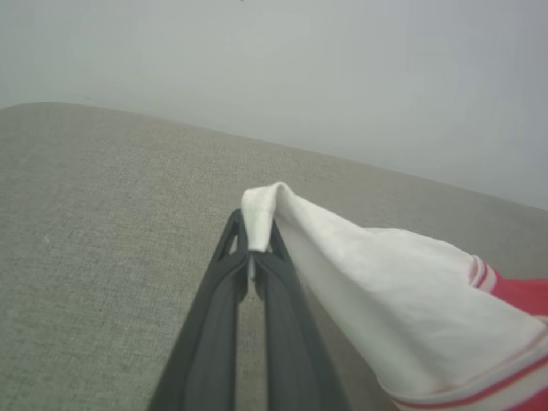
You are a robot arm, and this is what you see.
Q: Tell me how far into the scene point <401, 190> sits, measured from the camera.
A: 0.381 metres
Q: how far is it point <401, 190> to point <383, 54>
A: 0.271 metres
Q: Out of point <470, 100> and point <158, 141>, which one is the farther away?
A: Point <470, 100>
Q: point <96, 164> further than 0.4 metres from cam
A: No
Q: depth of point <272, 58>
A: 0.493 metres
Q: dist point <470, 100> to point <272, 58>?
A: 0.392 metres
Q: How far back from the lens is point <473, 30>?
A: 0.469 metres
Q: What's the depth of point <383, 54> in this frame?
A: 0.491 metres
